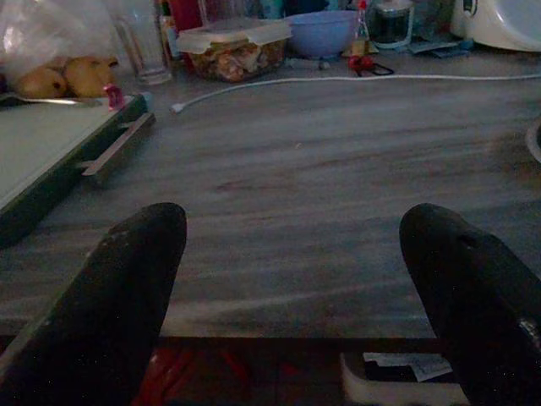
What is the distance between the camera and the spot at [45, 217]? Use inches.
about 8.7 in
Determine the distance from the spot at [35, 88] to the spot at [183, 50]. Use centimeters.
about 18.1 cm
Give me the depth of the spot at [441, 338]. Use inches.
about 3.1 in
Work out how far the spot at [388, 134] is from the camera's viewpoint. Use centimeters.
about 27.9 cm
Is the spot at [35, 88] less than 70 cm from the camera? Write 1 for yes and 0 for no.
1
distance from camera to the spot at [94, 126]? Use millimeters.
about 305 mm
